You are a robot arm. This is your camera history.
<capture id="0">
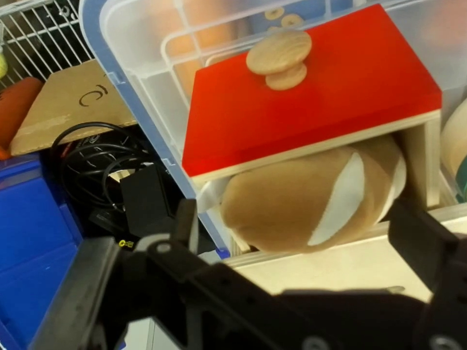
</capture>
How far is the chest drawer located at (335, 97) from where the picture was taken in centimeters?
around 16.4 cm

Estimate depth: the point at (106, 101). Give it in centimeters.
around 50.2 cm

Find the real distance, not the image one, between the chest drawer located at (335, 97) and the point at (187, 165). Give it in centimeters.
around 7.7 cm

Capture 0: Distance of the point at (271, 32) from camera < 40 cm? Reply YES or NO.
YES

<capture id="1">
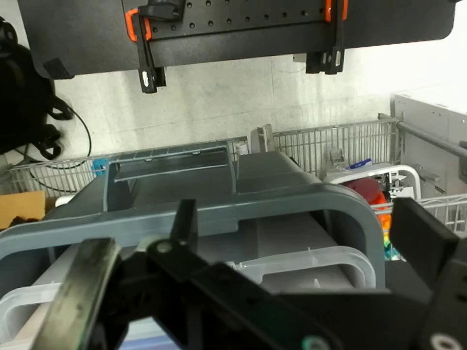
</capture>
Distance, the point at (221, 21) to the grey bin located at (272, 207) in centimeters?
around 27.7 cm

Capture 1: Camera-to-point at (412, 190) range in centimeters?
around 105.1 cm

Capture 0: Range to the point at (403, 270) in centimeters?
around 20.9 cm

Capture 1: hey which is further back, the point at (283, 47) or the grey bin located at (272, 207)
the point at (283, 47)

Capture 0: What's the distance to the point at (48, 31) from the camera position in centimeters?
around 59.1 cm

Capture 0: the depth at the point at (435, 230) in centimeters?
around 12.1 cm

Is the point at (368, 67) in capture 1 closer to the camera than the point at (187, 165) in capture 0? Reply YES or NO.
NO

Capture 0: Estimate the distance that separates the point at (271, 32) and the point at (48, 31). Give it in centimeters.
around 51.9 cm

